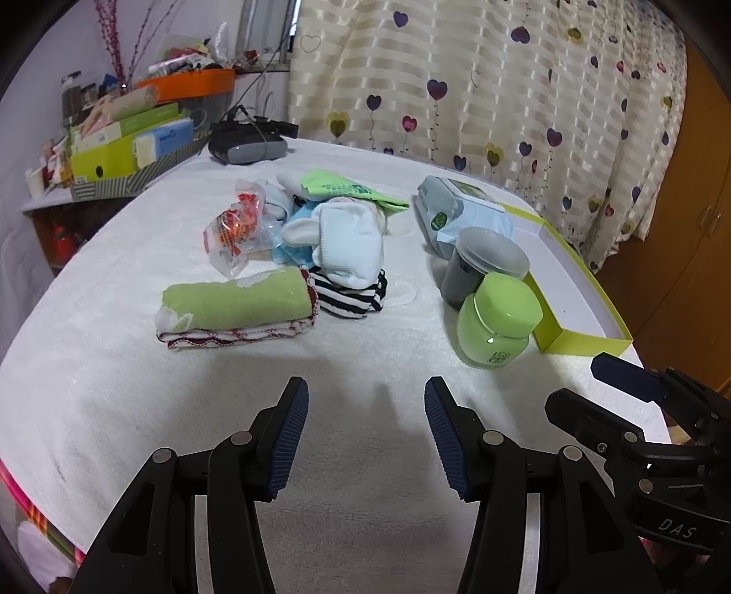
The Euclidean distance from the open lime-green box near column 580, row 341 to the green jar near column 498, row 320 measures 13.0 cm.
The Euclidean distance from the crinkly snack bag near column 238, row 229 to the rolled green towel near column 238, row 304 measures 8.2 cm.
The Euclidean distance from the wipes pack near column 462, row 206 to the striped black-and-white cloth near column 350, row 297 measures 16.0 cm.
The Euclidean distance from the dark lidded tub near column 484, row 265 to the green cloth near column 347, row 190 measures 13.4 cm.
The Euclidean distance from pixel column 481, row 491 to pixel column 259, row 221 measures 23.0 cm.
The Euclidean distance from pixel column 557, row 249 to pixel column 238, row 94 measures 93.4 cm.
